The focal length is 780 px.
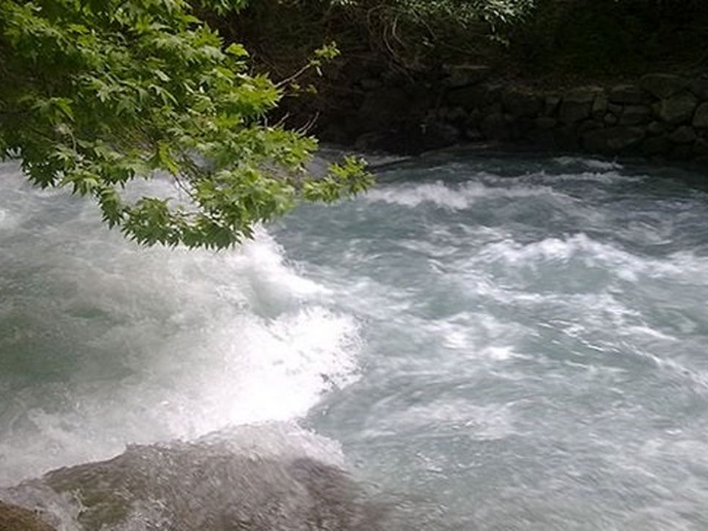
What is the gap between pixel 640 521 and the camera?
3574 mm

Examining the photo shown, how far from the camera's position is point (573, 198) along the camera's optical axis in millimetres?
8677

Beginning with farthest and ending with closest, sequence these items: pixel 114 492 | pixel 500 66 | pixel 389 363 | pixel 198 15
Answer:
pixel 500 66 > pixel 198 15 > pixel 389 363 > pixel 114 492

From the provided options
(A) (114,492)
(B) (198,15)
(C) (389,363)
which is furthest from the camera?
(B) (198,15)

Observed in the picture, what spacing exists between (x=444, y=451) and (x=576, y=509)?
2.33 ft

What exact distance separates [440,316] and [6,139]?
136 inches

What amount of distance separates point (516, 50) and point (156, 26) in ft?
27.7

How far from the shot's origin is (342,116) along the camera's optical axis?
10925 millimetres

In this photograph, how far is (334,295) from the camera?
19.7 ft

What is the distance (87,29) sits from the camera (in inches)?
128

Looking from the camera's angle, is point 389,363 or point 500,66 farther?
point 500,66

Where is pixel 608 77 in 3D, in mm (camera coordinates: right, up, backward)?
(3379, 2501, -10516)

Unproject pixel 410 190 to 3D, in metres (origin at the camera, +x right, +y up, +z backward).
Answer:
(0.64, 0.85, -8.91)

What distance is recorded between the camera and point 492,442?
13.7 ft

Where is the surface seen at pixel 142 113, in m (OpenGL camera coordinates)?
(-0.92, 0.66, -3.35)

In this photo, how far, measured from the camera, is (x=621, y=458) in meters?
4.08

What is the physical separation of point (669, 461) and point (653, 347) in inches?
54.6

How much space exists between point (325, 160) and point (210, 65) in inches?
259

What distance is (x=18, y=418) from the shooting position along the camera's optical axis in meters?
3.81

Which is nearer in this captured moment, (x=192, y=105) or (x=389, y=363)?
(x=192, y=105)

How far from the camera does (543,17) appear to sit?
1109 cm

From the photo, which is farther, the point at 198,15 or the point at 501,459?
the point at 198,15

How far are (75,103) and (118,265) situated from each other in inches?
109
